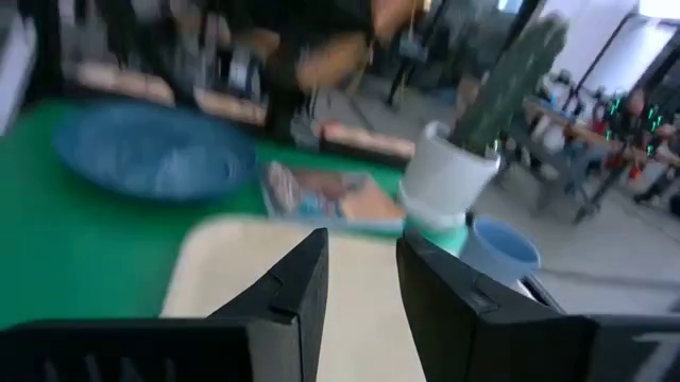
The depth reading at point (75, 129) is 1.4 feet.
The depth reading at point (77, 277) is 1.0 feet.
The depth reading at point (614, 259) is 9.7 feet.
